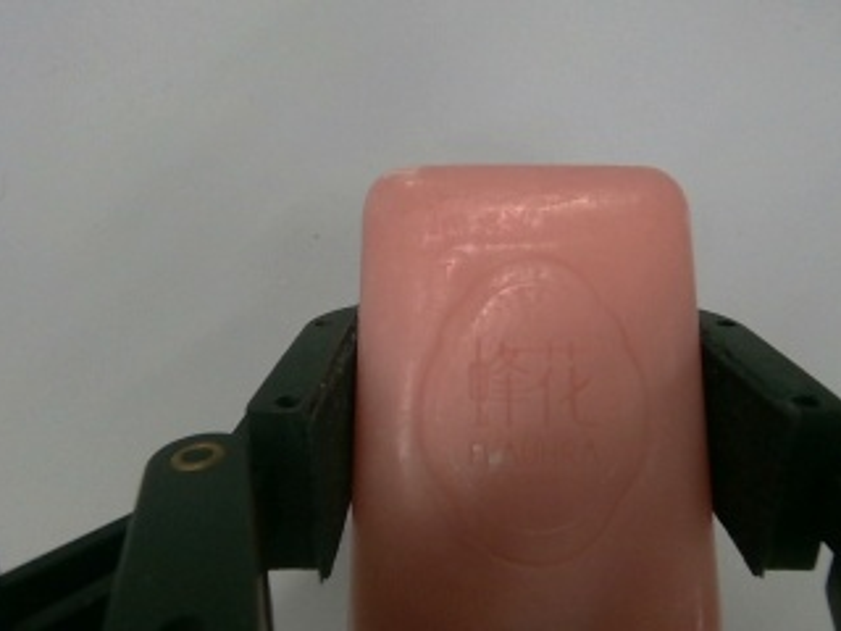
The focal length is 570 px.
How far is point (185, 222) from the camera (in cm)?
14.1
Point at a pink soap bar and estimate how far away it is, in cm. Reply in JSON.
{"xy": [532, 514], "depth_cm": 7.8}
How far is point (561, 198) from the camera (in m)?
0.08
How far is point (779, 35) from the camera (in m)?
0.16
